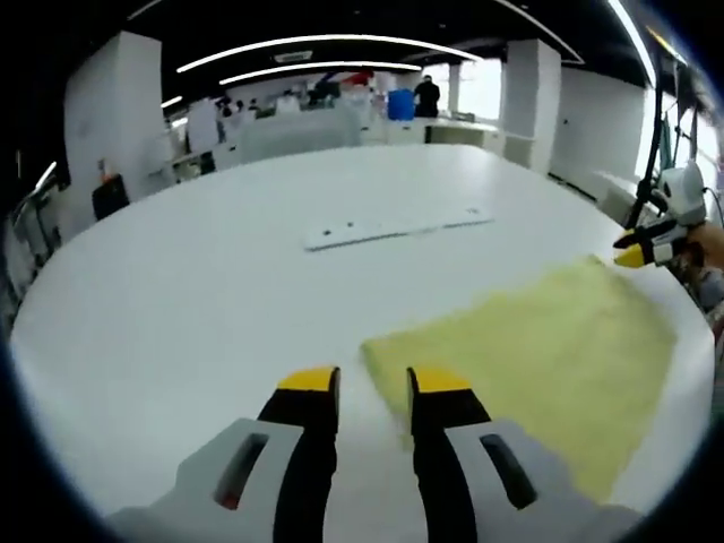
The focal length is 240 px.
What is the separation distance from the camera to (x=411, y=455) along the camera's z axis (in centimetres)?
11.2

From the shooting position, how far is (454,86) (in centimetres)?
419.5

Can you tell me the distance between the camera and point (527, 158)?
9.573 feet

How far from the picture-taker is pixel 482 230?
1.018ft

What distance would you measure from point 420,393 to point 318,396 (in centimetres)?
3.9

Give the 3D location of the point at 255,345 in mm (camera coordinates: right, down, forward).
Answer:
(-98, 66, 176)

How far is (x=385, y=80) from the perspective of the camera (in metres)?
4.433

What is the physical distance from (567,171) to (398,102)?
347.3cm

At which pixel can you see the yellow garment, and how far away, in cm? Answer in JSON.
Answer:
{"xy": [543, 351], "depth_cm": 15.7}

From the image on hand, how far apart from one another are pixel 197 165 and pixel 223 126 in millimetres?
521

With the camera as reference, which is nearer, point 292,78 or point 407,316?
point 407,316

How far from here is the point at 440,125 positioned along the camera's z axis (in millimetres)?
2085

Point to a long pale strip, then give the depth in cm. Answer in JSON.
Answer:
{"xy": [396, 226], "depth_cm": 31.5}

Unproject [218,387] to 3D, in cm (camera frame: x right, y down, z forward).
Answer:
(-12.0, 9.5, 14.3)

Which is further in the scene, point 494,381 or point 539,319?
point 539,319

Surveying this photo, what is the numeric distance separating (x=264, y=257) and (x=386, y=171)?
1.174 feet

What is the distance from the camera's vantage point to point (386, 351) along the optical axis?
17.3cm

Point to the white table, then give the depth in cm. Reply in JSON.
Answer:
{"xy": [181, 294], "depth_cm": 21.9}

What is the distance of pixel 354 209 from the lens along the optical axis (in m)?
0.356
